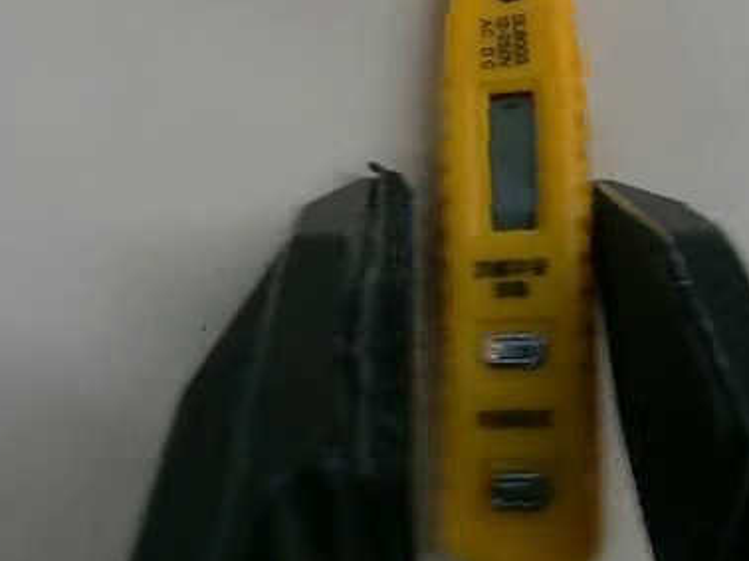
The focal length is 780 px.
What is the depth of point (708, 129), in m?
0.101
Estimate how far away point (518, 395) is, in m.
0.086
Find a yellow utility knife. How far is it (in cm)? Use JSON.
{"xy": [520, 508], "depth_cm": 8.4}
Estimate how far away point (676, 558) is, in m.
0.069
